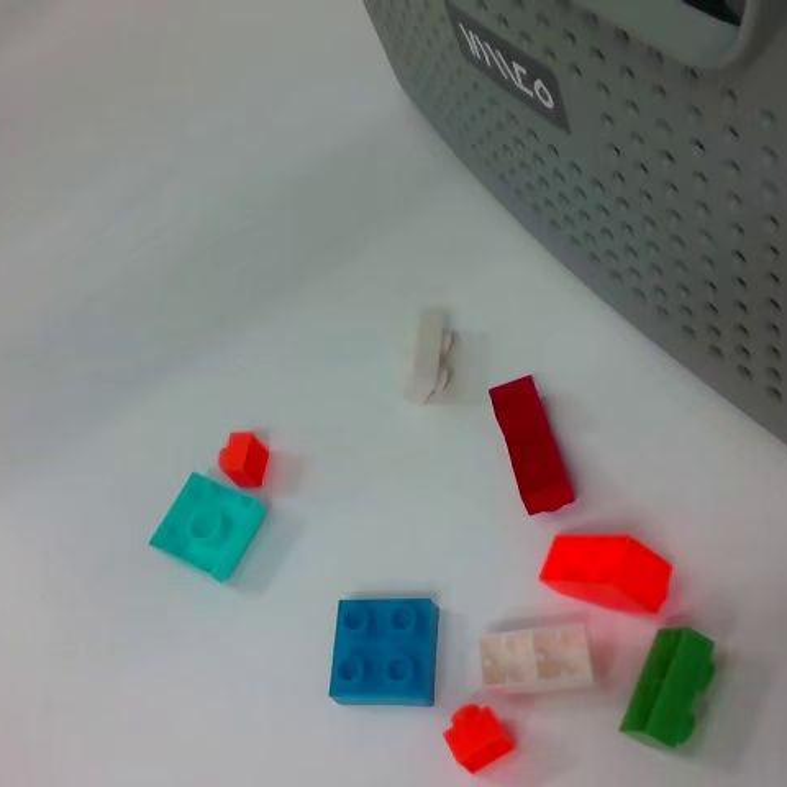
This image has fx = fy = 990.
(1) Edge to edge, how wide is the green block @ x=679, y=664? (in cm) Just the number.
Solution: 1.6
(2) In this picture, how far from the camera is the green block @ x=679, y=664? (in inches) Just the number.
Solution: 10.6
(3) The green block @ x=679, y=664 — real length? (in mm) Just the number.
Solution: 31
